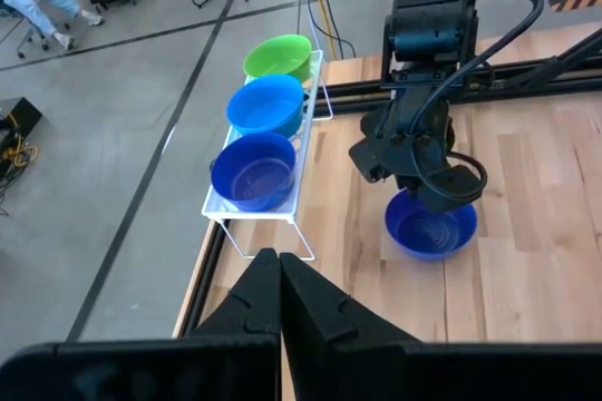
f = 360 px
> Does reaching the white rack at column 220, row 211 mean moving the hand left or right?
For the white rack, it's left.
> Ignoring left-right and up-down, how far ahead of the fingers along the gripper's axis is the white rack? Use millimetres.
That'd be 370 mm.
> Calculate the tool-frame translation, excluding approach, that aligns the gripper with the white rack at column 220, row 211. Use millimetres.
It's 52 mm left and 124 mm down.
